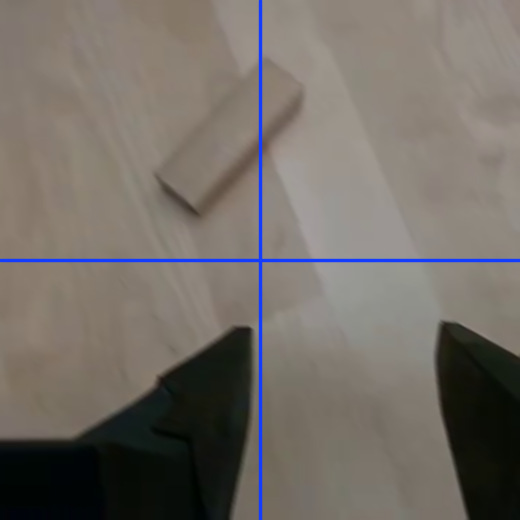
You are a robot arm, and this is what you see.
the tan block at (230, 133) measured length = 3.0 inches.
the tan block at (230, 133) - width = 1.1 inches.
